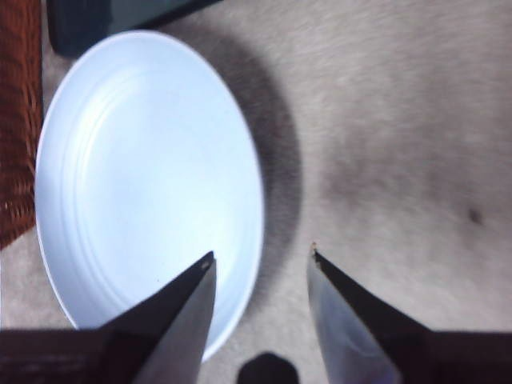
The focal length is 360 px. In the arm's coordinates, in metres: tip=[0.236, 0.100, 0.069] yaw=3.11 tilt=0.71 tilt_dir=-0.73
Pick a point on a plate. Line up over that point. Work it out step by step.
Plate: at (148, 175)
Where the gripper would land: (334, 258)
Gap right in the picture ~ -0.128 m
Gap up in the picture ~ 0.045 m
Picture right, in the arm's axes = (cos(yaw), sin(yaw)) = (cos(3.11), sin(3.11)) = (-1.000, 0.032)
Picture up, in the arm's axes = (-sin(yaw), cos(yaw)) = (-0.032, -1.000)
Move = gap right * picture right + gap up * picture up = -0.128 * (-1.000, 0.032) + 0.045 * (-0.032, -1.000) = (0.127, -0.049) m
Goal = tip + move = (0.236, 0.100) + (0.127, -0.049) = (0.363, 0.051) m
Distance to move = sqrt(0.127**2 + (-0.049)**2) = 0.136 m
Already lined up (within 0.02 m)? 0.136 >= 0.02, so no
